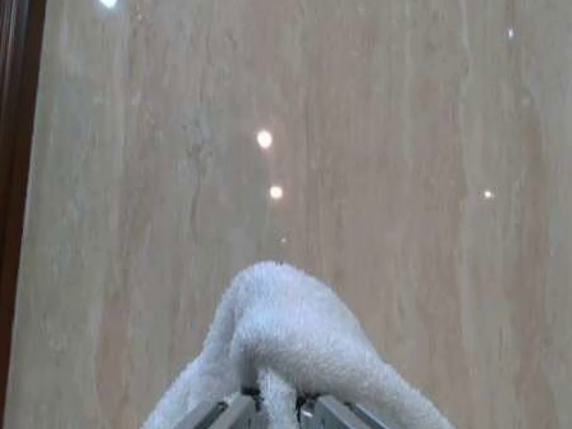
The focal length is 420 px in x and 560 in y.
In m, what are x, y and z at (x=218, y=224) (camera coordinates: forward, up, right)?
(0.369, -0.007, -0.061)

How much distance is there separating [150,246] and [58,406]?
132 millimetres

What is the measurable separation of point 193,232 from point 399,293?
183 millimetres

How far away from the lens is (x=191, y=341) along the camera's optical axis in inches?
13.79

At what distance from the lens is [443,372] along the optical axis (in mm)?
345

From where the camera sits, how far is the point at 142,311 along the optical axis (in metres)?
0.356

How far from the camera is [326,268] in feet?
1.182

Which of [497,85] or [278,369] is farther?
[497,85]

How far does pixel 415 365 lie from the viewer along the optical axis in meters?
0.345

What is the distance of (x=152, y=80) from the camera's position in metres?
0.394

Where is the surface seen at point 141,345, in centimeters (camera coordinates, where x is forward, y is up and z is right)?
(35.1, -8.6, -12.7)

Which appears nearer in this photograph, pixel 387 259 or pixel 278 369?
pixel 278 369

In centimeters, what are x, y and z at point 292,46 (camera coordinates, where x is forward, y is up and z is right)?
(39.8, 11.6, 0.4)

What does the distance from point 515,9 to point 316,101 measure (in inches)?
7.41

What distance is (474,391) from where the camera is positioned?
13.45 inches

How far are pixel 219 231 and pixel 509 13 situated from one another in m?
0.299

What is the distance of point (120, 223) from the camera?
0.370 meters

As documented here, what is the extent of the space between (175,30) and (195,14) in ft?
0.070

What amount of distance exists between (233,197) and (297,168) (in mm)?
60

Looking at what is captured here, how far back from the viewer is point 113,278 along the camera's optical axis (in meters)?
0.362
